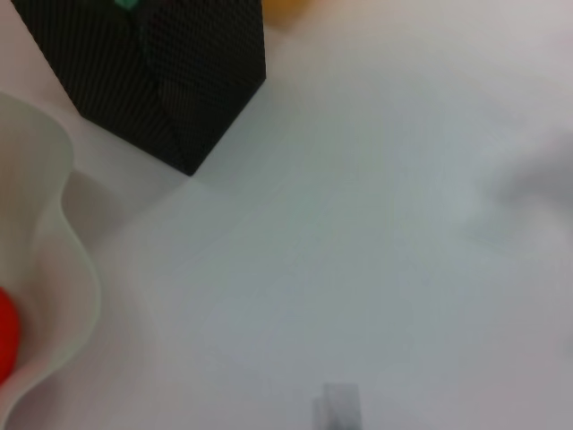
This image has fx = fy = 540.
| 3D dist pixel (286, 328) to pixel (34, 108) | 14 centimeters |
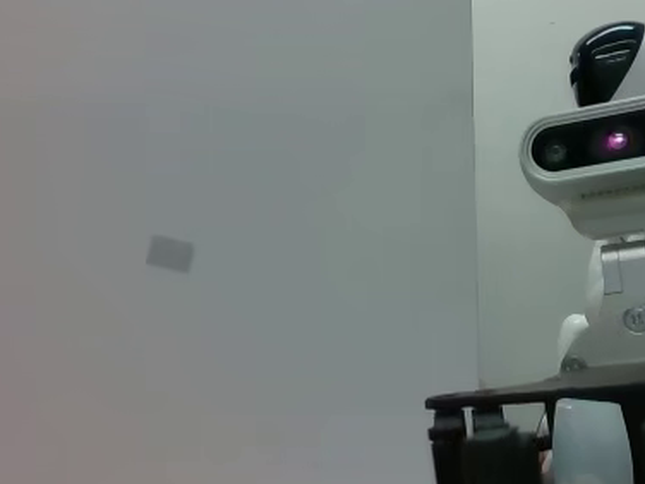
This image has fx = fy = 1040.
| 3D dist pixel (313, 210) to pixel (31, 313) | 20 centimeters |
